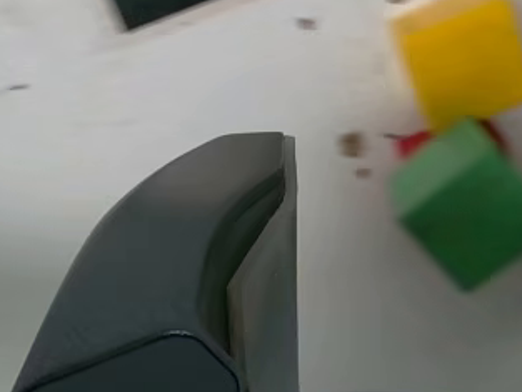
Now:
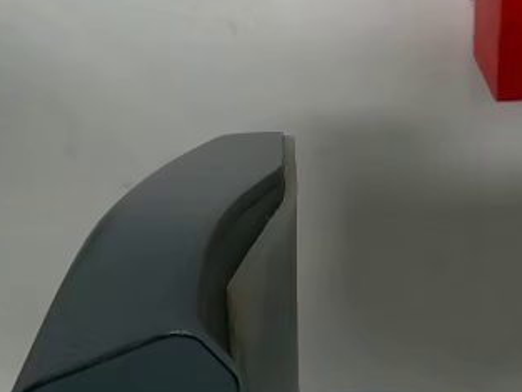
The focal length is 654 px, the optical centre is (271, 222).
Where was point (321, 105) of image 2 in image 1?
[323, 272]
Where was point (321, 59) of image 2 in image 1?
[315, 244]
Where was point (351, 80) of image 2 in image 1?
[338, 252]
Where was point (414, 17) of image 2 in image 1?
[367, 205]
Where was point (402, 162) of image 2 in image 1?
[390, 293]
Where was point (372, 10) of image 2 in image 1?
[339, 208]
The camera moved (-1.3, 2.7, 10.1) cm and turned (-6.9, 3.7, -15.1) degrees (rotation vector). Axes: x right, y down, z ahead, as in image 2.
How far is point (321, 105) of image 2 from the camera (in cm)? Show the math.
In image 1: (323, 272)
Lens distortion: small
Corrected for the turn = (323, 272) rotated by (6.9, -3.7, 15.1) degrees = (277, 200)
Disparity in y = 200 − 105 = 95 px
Pixels from centre = 200 − 222 = -22 px
Depth = (focal length × move down − pixels from centre × move ahead) ÷ disparity = (654 × 2.7 − (-22) × 10.1) ÷ 95 = (1765.8 − (-222.2)) ÷ 95 = 1988 ÷ 95 = 20.9 cm
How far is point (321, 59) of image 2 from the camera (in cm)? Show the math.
In image 1: (315, 244)
Lens distortion: small
Corrected for the turn = (315, 244) rotated by (6.9, -3.7, 15.1) degrees = (276, 171)
Disparity in y = 171 − 59 = 112 px
Pixels from centre = 171 − 222 = -51 px
Depth = (focal length × move down − pixels from centre × move ahead) ÷ disparity = (654 × 2.7 − (-51) × 10.1) ÷ 112 = (1765.8 − (-515.1)) ÷ 112 = 2280.9 ÷ 112 = 20.4 cm
